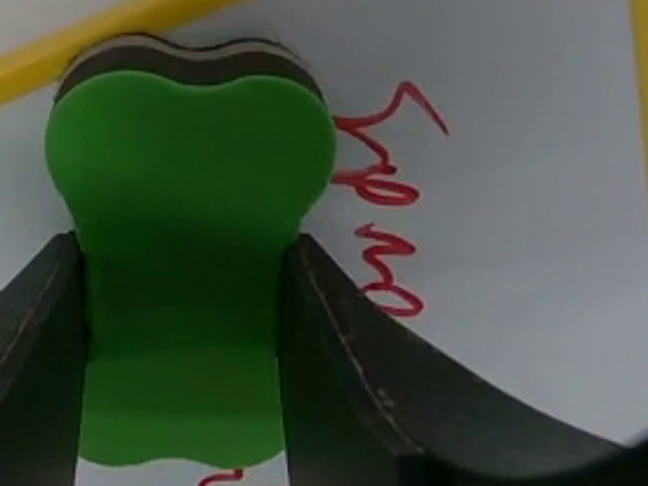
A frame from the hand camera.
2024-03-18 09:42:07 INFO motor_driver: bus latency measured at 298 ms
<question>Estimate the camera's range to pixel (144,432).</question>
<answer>Relative to the camera, pixel (144,432) sits at a depth of 0.155 metres.</answer>
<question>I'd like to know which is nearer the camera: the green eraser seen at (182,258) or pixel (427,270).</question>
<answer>From the camera's viewpoint, the closer of the green eraser seen at (182,258) and pixel (427,270) is the green eraser seen at (182,258).</answer>
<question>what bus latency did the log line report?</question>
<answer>298 ms</answer>
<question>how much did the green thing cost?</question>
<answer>i can't tell its price from a photo.</answer>
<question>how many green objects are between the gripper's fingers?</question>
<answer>just one</answer>
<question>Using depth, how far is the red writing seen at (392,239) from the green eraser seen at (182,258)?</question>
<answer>The Euclidean distance from the red writing seen at (392,239) to the green eraser seen at (182,258) measures 0.052 metres.</answer>
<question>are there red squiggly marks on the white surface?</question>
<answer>yes, there are</answer>
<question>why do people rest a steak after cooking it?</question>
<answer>resting helps the meat hold on to its juices when you slice it.</answer>
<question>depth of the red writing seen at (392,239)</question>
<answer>Relative to the camera, the red writing seen at (392,239) sits at a depth of 0.178 metres.</answer>
